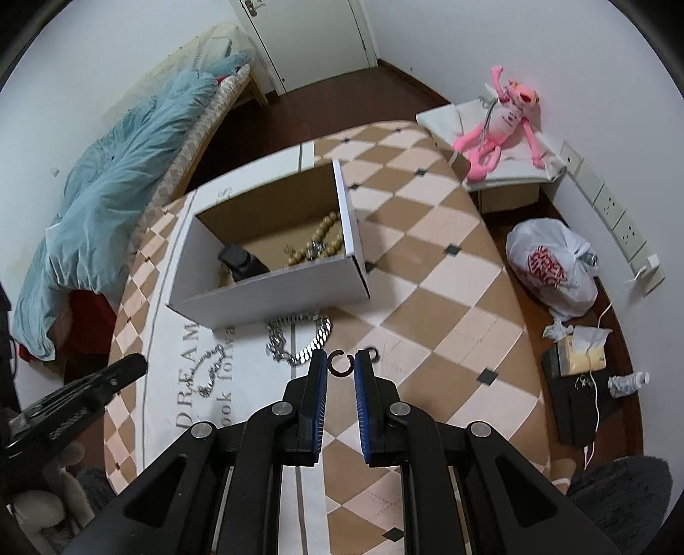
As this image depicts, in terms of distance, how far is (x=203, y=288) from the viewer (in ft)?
0.874

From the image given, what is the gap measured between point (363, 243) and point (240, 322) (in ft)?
0.491

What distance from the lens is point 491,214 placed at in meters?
0.729

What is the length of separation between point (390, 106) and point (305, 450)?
1.656 meters

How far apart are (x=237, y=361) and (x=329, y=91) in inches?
83.40

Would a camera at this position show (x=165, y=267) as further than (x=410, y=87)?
No

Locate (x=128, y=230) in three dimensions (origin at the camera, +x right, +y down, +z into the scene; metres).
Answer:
(-0.475, -0.135, 0.441)

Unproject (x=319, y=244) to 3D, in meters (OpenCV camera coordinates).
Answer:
(-0.021, -0.048, 0.273)

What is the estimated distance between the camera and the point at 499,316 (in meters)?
0.193

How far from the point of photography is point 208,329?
0.272 metres

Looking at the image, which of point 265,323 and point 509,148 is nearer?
point 265,323

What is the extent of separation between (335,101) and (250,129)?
658mm

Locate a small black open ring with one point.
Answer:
(341, 364)

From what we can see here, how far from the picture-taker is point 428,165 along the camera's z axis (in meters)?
0.293

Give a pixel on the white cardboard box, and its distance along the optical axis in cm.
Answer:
(274, 295), 21.2 cm

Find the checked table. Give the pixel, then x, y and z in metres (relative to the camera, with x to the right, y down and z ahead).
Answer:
(432,308), at (0.079, 0.015, 0.215)

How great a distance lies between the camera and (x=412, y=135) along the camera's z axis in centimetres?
33.3

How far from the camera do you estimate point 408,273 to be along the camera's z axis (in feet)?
0.775

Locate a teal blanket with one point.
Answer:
(111,205)

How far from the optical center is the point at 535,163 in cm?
52.9

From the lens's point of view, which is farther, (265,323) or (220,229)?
(220,229)

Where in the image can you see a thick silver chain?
[299,337]

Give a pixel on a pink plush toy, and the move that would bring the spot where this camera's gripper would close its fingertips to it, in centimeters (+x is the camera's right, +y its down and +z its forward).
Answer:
[500,124], offset (47.1, -52.4, 42.1)
